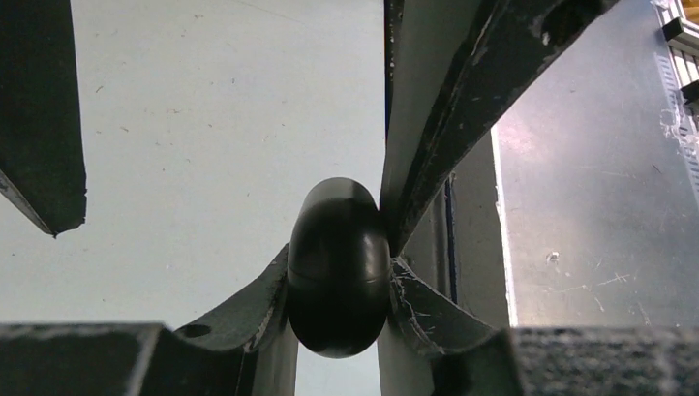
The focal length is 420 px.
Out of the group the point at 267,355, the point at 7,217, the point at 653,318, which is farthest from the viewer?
the point at 653,318

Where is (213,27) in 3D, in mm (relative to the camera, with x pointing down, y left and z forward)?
(-152, 121, 370)

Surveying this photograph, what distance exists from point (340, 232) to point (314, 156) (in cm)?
27.6

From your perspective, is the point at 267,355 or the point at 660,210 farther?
the point at 660,210

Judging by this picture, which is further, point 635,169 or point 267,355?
point 635,169

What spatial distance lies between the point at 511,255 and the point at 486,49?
37.6cm

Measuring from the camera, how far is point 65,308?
0.261 meters

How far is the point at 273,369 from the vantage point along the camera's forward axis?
0.076 metres

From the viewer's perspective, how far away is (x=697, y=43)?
68.0 centimetres

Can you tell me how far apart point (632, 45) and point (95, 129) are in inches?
28.45

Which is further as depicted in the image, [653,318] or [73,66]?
[653,318]

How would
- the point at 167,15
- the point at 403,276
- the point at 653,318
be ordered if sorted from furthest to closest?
the point at 653,318
the point at 167,15
the point at 403,276

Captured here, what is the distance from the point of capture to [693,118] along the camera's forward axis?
629 millimetres

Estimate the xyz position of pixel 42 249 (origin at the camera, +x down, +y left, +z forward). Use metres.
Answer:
(0.033, 0.200, 0.267)

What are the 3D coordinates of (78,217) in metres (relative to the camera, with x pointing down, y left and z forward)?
(0.006, 0.078, 0.119)

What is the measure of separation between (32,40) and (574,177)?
0.509 meters

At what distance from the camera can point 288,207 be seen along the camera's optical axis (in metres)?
0.341

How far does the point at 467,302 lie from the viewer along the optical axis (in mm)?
370

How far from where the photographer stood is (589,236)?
457mm

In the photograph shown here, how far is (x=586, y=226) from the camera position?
0.461 m

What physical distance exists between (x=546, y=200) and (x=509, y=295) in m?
0.124

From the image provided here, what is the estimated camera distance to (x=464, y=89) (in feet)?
0.242

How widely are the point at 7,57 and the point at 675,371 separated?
4.75 inches
